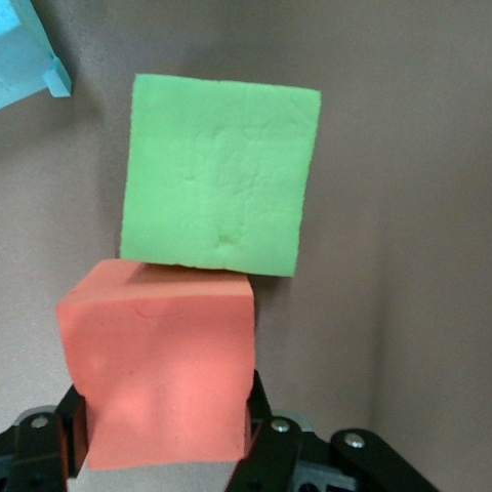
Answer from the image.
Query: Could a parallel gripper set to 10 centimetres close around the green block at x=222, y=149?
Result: Yes.
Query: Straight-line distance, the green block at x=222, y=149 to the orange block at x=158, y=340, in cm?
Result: 6.3 centimetres.
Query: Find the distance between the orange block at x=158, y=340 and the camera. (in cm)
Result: 12.1 centimetres.
